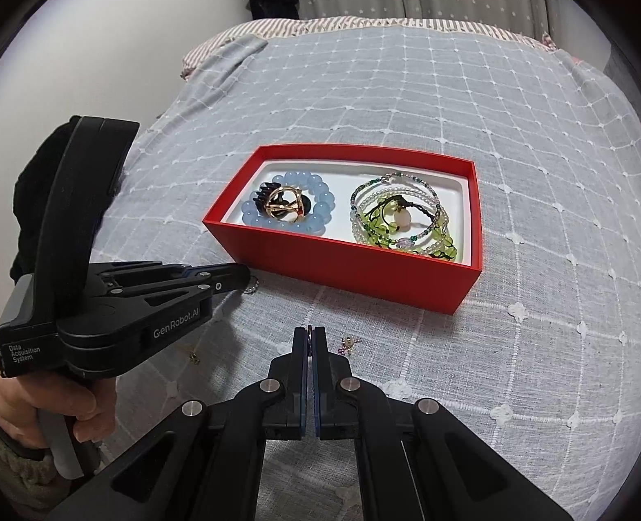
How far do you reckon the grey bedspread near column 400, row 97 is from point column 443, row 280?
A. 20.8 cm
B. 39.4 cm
B
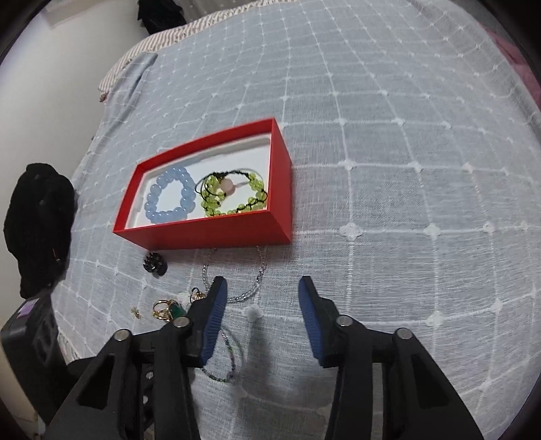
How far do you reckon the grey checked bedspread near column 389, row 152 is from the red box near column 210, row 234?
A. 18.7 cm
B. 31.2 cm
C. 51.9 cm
A
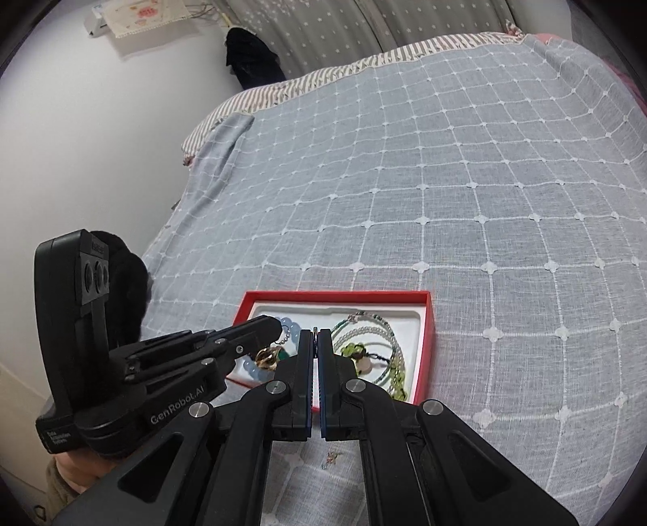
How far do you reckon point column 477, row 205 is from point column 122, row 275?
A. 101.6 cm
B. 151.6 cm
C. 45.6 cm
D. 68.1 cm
D
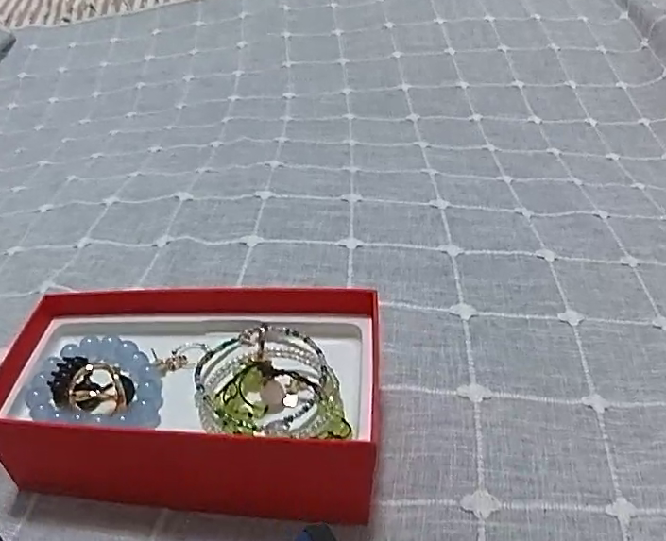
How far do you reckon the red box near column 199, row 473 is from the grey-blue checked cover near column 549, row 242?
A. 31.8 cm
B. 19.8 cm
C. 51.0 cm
A
